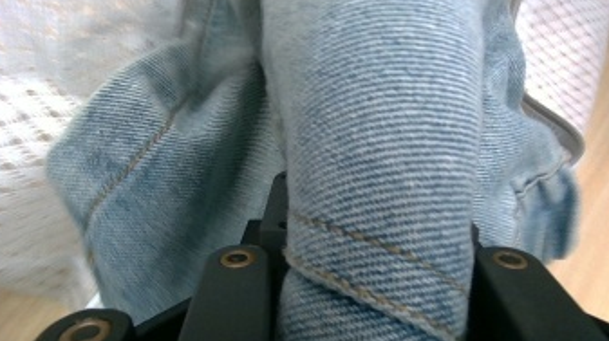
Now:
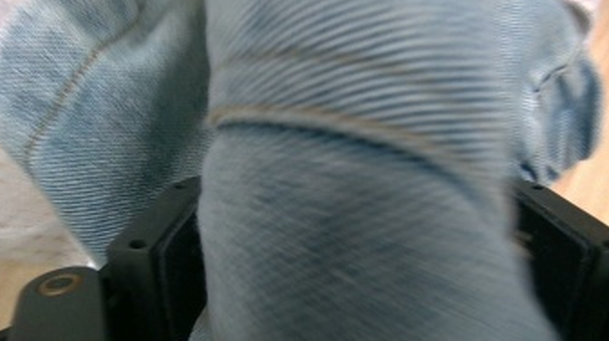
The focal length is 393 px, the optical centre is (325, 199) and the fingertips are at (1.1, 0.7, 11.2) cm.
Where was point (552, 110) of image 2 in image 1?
[531, 210]
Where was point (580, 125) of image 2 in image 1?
[558, 227]
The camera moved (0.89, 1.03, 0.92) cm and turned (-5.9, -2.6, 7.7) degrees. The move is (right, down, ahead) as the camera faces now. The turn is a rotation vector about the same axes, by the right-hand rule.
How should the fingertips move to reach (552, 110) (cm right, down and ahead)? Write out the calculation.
Match in image 1: (531, 210)
Lens distortion: small
Corrected for the turn = (531, 210) rotated by (5.9, 2.6, -7.7) degrees = (552, 139)
Shift in y = 139 - 110 = 29 px
Pixels from centre = 139 - 199 = -60 px
Depth = (focal length * move down - pixels from centre * move ahead) / shift = (393 * 1.03 - (-60) * 0.92) / 29 = (404.79 - (-55.2)) / 29 = 459.99 / 29 = 15.9 cm
Right of the camera = (x - centre x) * depth / focal length = (552 - 325) * 15.9 / 393 = 9.2 cm
Down from the camera = (y - centre y) * depth / focal length = (110 - 199) * 15.9 / 393 = -3.6 cm
Offset = (right, down, depth) - fingertips = (9.2, -3.6, 15.9) - (1.1, 0.7, 11.2) = (8.1, -4.3, 4.7) cm
Between the fingers? no
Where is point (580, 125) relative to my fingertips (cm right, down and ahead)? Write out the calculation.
Match in image 1: (558, 227)
Lens distortion: small
Corrected for the turn = (558, 227) rotated by (5.9, 2.6, -7.7) degrees = (582, 153)
Shift in y = 153 - 125 = 28 px
Pixels from centre = 153 - 199 = -46 px
Depth = (focal length * move down - pixels from centre * move ahead) / shift = (393 * 1.03 - (-46) * 0.92) / 28 = (404.79 - (-42.32)) / 28 = 447.11 / 28 = 16.0 cm
Right of the camera = (x - centre x) * depth / focal length = (580 - 325) * 16.0 / 393 = 10.4 cm
Down from the camera = (y - centre y) * depth / focal length = (125 - 199) * 16.0 / 393 = -3.0 cm
Offset = (right, down, depth) - fingertips = (10.4, -3.0, 16.0) - (1.1, 0.7, 11.2) = (9.3, -3.7, 4.8) cm
Between the fingers? no
